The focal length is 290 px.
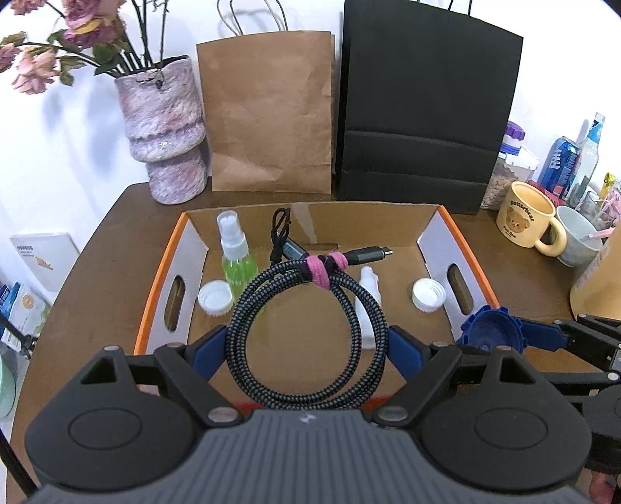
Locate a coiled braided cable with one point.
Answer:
(272, 392)

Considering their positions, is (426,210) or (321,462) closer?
(321,462)

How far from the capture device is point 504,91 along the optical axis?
0.964ft

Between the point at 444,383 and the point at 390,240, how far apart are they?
0.327m

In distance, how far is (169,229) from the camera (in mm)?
419

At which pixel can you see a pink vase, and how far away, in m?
[165, 136], 0.362 m

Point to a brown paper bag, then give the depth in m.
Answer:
(268,113), 0.396 m

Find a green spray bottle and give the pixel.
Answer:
(235,256)

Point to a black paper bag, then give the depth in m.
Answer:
(423,105), 0.334 m

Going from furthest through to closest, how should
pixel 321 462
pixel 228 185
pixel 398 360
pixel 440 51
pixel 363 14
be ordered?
pixel 228 185
pixel 440 51
pixel 363 14
pixel 398 360
pixel 321 462

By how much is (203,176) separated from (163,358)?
45.4 cm

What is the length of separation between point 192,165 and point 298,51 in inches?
9.87

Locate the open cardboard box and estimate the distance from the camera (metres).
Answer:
[435, 233], 0.351 metres

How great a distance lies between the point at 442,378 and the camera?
0.073 metres

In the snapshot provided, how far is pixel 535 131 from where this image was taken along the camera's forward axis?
43.1cm

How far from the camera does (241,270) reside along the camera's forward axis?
0.257 m

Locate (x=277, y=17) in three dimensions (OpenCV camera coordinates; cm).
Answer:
(-4.9, -37.4, 33.0)

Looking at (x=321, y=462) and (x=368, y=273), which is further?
(x=368, y=273)

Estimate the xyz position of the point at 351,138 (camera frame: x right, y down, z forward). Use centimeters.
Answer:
(5.9, -16.9, 37.8)

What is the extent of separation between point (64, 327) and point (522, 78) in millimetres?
864

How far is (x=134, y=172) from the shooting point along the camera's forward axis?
52.8 centimetres

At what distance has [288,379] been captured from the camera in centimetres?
26.4

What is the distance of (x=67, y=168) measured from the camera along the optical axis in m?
0.502
